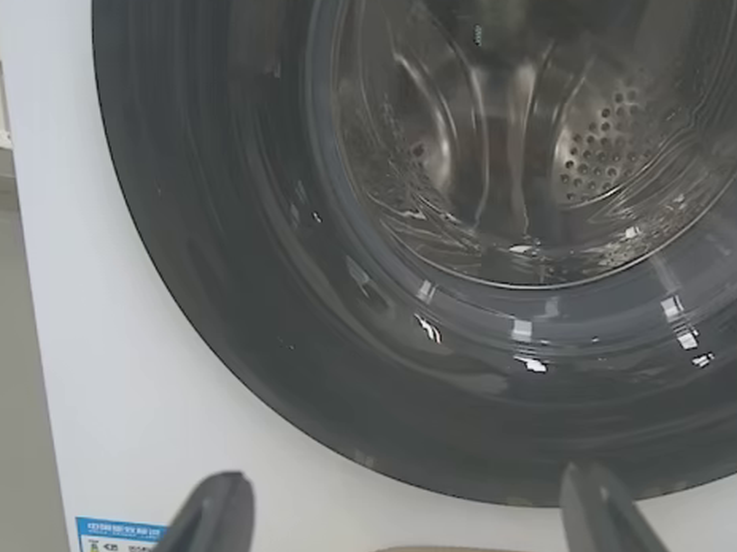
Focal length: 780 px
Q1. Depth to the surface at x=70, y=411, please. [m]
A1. 0.50 metres

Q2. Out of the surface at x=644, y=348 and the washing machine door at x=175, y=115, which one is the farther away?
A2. the surface at x=644, y=348

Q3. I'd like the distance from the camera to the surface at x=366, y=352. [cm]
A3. 46 centimetres

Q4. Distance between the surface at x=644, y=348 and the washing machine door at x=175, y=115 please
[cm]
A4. 30 centimetres

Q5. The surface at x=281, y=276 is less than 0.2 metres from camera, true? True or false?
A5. false

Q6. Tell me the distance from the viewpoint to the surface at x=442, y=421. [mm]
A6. 467 millimetres

